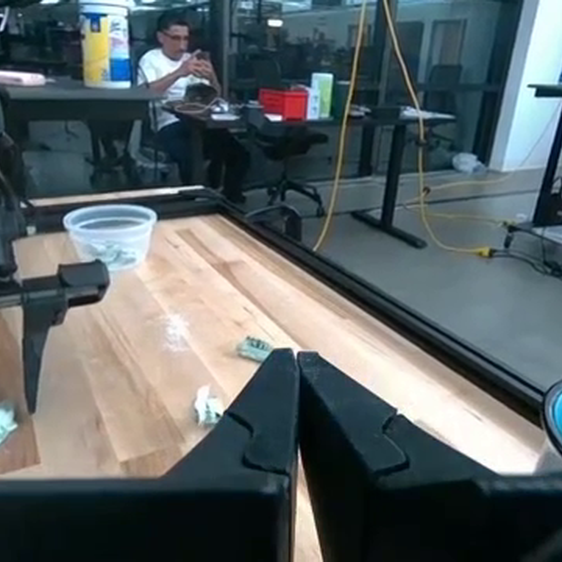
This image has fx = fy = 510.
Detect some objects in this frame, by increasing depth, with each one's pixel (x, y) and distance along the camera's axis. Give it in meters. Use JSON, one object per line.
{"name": "white cylindrical container", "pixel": [105, 25], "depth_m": 1.181}
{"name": "red plastic box", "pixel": [292, 105], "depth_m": 2.609}
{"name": "black office chair", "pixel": [281, 145], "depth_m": 2.822}
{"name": "black office chair", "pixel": [444, 80], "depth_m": 4.242}

